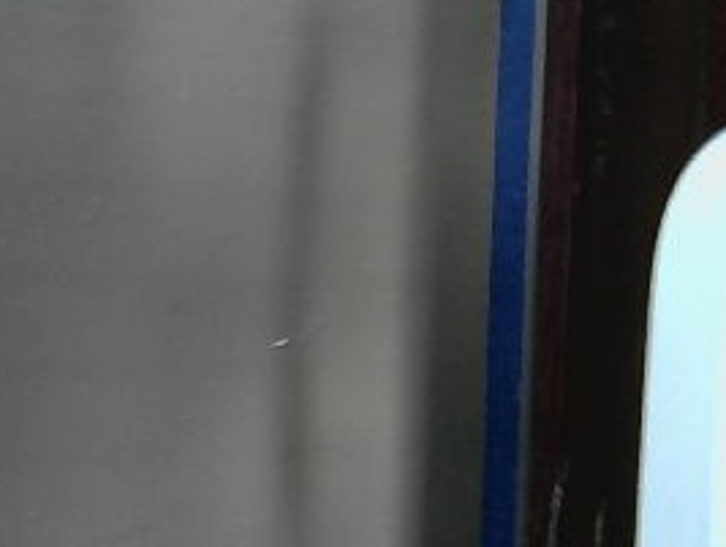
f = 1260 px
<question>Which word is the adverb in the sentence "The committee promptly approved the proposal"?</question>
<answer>The adverb in the sentence is "promptly".</answer>
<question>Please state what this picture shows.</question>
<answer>The picture is a close view of a smooth grey surface with blurred vertical bands, bordered by a blue vertical stripe, a dark area and part of a bright, pale shape with a rounded corner.</answer>
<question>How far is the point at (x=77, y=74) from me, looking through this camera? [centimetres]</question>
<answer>26.5 cm.</answer>
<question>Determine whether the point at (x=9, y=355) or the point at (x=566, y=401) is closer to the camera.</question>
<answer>The point at (x=9, y=355).</answer>
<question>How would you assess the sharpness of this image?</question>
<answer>The image is rather soft and blurry, with little fine detail visible.</answer>
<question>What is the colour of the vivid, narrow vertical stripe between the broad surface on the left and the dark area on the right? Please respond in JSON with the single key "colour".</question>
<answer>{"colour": "blue"}</answer>
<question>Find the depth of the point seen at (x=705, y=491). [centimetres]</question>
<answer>14.2 cm.</answer>
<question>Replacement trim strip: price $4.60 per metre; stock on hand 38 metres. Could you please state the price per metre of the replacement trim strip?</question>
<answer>The replacement trim strip is priced at $4.60 per metre.</answer>
